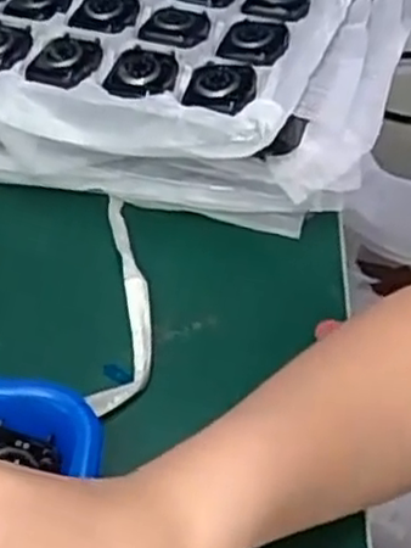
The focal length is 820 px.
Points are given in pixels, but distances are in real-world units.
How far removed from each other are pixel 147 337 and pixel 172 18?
20.3 centimetres

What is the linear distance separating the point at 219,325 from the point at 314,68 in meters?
0.160

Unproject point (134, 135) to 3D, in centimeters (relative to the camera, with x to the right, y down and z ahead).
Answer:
(-4.0, -7.6, 45.1)

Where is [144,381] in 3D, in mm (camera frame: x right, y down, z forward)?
(-30, 52, 398)

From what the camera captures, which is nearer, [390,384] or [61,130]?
[390,384]

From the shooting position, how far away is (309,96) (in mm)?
464

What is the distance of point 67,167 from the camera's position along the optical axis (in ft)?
1.600

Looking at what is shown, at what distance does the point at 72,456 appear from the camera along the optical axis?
1.121 feet

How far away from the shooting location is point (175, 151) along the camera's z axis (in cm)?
45.2

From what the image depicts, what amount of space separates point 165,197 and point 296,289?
0.095m

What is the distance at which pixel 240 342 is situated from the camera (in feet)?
1.411

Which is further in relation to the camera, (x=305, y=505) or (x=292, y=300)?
(x=292, y=300)

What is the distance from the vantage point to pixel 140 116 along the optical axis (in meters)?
0.444

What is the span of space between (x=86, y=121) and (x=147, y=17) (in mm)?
94

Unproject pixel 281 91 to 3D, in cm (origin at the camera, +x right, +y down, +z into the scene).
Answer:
(4.0, -9.9, 45.5)

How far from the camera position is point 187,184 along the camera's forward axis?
1.585 feet

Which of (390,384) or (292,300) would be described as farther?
(292,300)

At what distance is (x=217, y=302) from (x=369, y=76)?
173 millimetres

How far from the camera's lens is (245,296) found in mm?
447

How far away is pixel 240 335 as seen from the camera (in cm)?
43.1

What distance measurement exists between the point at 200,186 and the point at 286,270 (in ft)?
0.231
